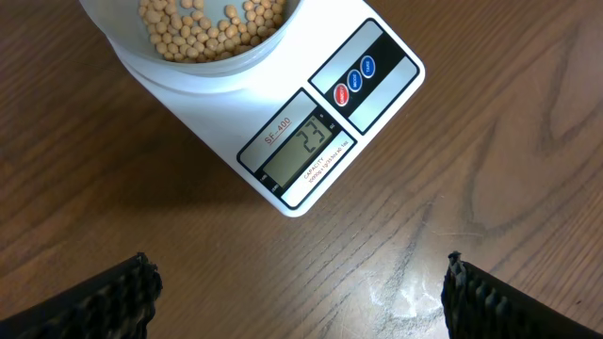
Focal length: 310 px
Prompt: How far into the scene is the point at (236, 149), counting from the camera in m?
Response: 0.207

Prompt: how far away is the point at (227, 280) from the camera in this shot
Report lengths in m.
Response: 0.220

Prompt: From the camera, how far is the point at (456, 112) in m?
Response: 0.241

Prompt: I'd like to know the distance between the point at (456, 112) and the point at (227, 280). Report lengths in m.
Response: 0.217

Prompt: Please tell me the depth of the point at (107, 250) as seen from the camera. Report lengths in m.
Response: 0.216

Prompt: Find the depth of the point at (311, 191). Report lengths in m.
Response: 0.214

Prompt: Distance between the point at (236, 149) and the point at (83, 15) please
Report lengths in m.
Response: 0.160

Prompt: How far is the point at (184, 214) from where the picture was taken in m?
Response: 0.221

